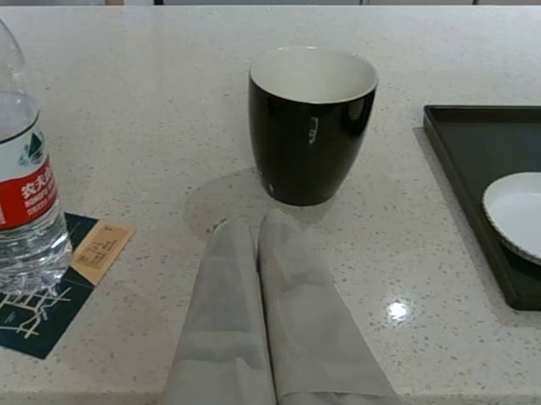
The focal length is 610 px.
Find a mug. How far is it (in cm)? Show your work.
Pixel: (312, 82)
Edge pixels: (309, 204), (314, 46)
Size in pixels = sqrt((314 - 309)**2 + (204 - 46)**2) = 158 px
True size ~ 12.1 cm
Distance from the camera = focal length * true size / size in pixels = 610 * 12.1 / 158 = 46.7 cm
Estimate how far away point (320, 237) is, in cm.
44.3
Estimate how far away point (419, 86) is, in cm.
61.5
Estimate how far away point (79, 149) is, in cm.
52.9
